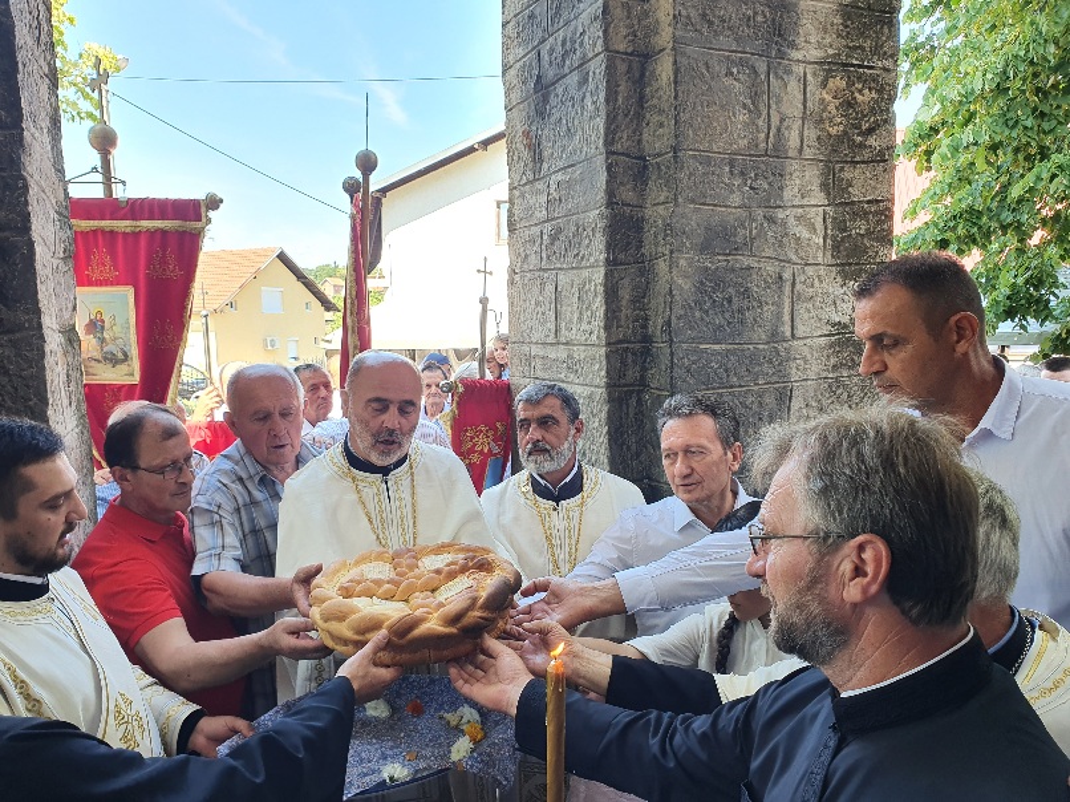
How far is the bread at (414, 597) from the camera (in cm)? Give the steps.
Endpoints: (309, 613), (520, 588)
Real size ≈ 35.5 cm
Size in the image = √((520 − 309)² + (613 − 588)²) = 212 px
Focal length ≈ 800 px
Depth = focal length × real size / size in the image = 800 × 35.5 / 212 = 134.0 cm
